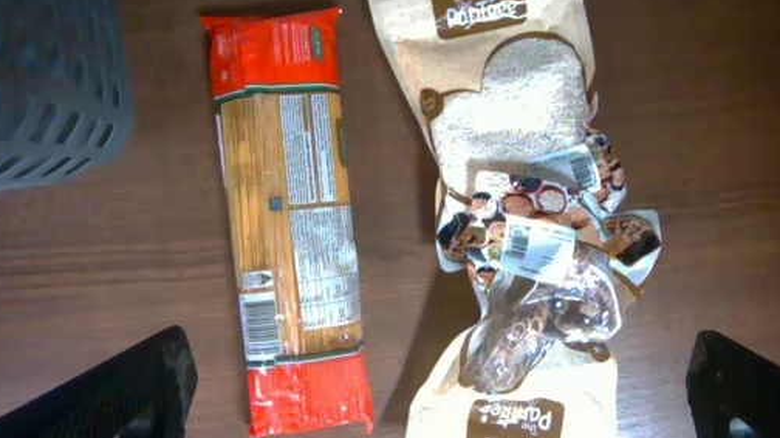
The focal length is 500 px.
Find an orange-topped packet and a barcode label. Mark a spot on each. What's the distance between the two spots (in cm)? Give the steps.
Orange-topped packet: at (273, 54), depth: about 34.0 cm
Barcode label: at (259, 324), depth: about 33.0 cm
Difference in the image plane: about 18.0 cm
Depth difference = 34.0 - 33.0 = 1.0 cm
Total distance = sqrt(difference in the image plane^2 + depth difference^2) = sqrt(18.0^2 + 1.0^2) = 18.0 cm
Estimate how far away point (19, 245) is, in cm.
34.5
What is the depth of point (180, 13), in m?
0.368
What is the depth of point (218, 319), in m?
0.358
